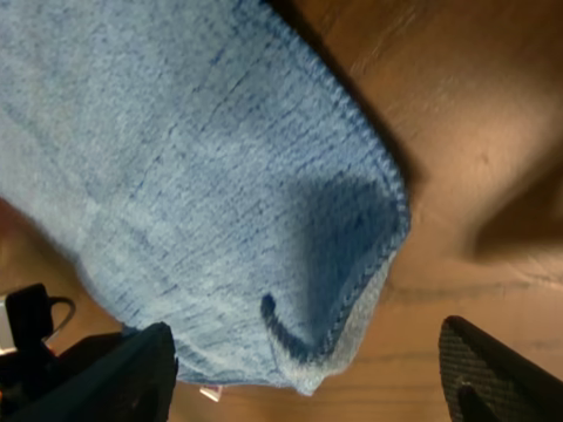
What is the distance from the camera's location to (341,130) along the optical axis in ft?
0.296

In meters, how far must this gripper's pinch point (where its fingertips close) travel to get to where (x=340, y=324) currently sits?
0.012

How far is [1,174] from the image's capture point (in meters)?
0.262

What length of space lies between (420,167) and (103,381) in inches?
3.06

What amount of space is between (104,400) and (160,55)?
0.292 ft

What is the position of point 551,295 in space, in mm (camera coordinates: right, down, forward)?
(67, 21, 90)

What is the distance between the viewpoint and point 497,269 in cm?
9.4

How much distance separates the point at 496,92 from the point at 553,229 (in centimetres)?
3.4

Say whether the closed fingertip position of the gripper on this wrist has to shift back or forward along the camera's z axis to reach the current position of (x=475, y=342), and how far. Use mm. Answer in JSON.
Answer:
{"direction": "back", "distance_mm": 19}

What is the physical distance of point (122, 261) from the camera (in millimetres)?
227

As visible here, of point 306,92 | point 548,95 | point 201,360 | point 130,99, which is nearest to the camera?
point 548,95

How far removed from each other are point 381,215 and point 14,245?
42.9cm

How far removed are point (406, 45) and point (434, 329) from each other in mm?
90

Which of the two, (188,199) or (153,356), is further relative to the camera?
(188,199)

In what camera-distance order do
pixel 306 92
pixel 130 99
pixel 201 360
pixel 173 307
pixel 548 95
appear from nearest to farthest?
pixel 548 95
pixel 306 92
pixel 130 99
pixel 173 307
pixel 201 360

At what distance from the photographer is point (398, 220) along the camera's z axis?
0.091 meters

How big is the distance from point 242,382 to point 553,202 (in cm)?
22.4

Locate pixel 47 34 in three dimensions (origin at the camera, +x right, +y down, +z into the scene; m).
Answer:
(-0.081, -0.061, 0.135)

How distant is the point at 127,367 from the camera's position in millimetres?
73

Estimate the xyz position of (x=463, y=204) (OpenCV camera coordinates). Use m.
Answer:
(0.043, -0.002, 0.088)

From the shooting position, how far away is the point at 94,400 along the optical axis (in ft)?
0.205

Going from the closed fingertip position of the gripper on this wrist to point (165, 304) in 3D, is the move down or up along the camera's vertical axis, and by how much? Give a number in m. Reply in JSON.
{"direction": "down", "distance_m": 0.021}

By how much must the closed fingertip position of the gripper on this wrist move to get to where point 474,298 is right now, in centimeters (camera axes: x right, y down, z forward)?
(5.0, -1.0, 0.9)

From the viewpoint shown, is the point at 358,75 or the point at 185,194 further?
the point at 185,194

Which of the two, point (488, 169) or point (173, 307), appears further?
point (173, 307)

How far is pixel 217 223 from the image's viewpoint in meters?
0.145

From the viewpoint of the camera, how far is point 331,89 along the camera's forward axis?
8.6cm
